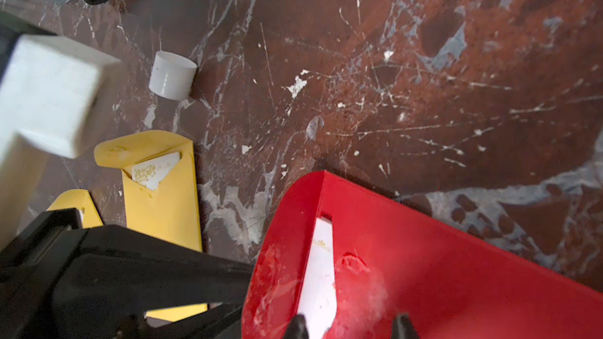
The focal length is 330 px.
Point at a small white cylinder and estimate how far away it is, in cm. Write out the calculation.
Location: (174, 70)
Opposite edges: (165, 98), (177, 55)
Size in the image = sqrt((177 - 165)^2 + (98 - 55)^2) = 45 px
Actual size ≈ 2.7 cm
Depth = focal length * actual size / size in the image = 330 * 2.7 / 45 = 19.8 cm
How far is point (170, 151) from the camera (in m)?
0.23
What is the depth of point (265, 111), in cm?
18.1
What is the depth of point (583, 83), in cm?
9.9
